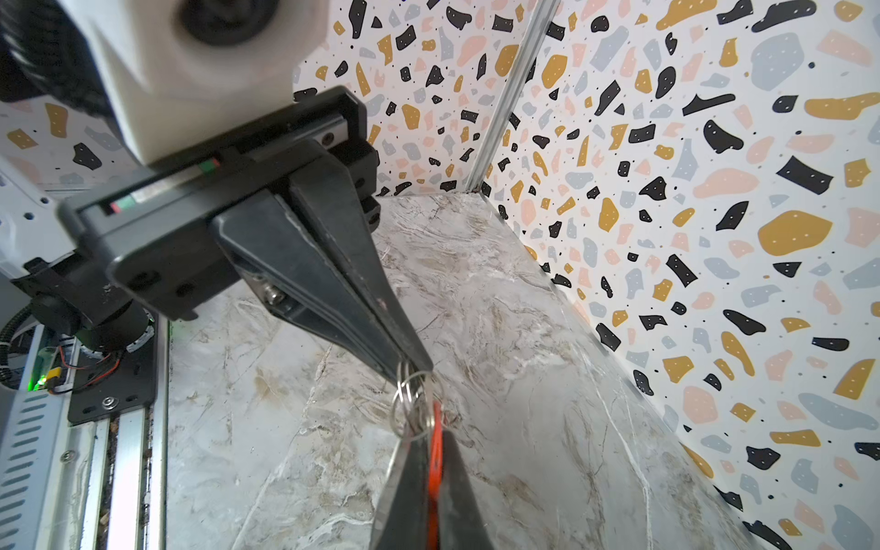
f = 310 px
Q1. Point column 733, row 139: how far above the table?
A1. 14.8 inches

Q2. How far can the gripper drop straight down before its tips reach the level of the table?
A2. 13.6 inches

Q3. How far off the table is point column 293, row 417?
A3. 0.0 inches

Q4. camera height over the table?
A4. 17.5 inches

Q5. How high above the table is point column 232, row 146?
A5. 14.9 inches

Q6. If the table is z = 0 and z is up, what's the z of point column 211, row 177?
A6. 14.8 inches

